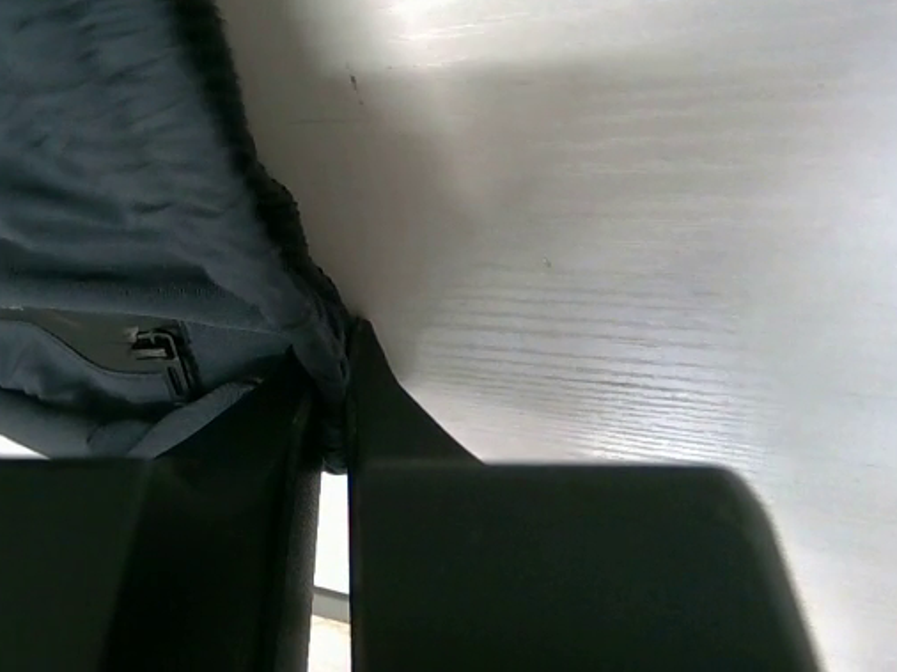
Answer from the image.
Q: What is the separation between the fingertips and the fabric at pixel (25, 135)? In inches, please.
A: 2.9 inches
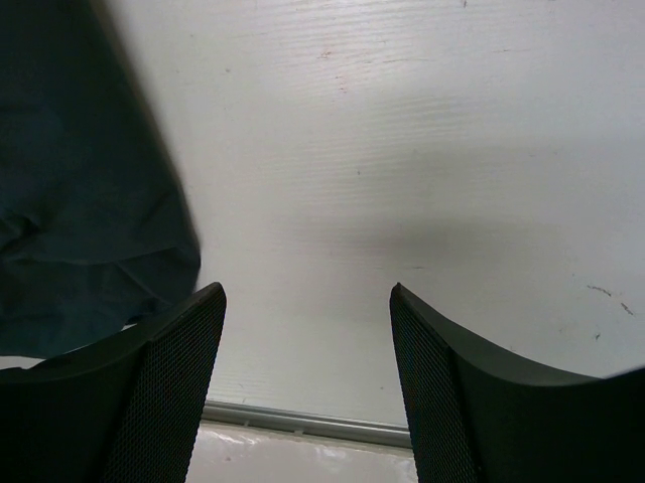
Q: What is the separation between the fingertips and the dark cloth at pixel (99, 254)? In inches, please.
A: 9.2 inches
